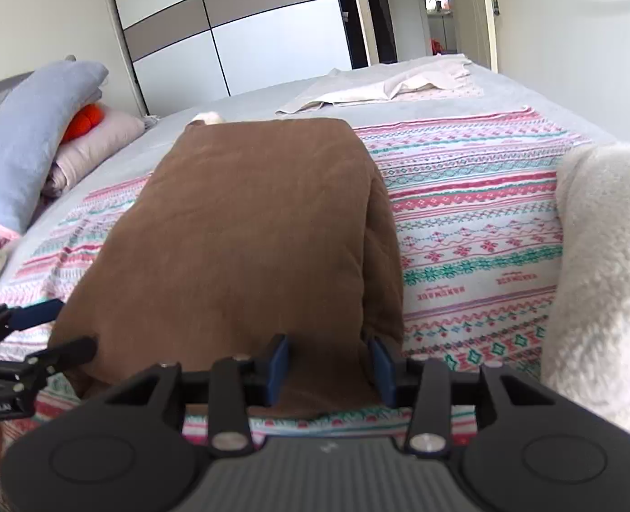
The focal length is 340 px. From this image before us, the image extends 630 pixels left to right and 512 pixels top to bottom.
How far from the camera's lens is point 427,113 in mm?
706

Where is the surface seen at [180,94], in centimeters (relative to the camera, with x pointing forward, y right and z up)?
(217.4, -100.9, 121.5)

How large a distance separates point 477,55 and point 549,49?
0.753 metres

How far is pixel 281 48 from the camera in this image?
193.9 cm

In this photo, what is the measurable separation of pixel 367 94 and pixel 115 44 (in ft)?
7.151

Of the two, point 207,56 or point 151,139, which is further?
point 207,56

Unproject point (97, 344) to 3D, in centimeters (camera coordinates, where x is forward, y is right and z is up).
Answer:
(17.9, -14.1, -5.5)

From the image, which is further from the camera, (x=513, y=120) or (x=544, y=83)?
(x=544, y=83)

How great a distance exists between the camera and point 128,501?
3.6cm

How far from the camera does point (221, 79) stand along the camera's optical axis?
2097mm

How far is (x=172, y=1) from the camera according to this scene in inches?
67.37

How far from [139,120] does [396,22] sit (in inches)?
122.49

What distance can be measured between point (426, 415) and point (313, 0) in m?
2.350

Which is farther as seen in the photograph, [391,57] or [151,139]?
[391,57]

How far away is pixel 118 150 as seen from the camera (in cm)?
121.7

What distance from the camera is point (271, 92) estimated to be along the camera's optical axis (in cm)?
134.3

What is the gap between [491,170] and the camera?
0.413m

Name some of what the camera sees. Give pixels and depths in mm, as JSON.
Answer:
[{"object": "white cloth", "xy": [392, 86], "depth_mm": 876}, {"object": "patterned bedspread", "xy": [473, 245], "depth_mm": 289}]
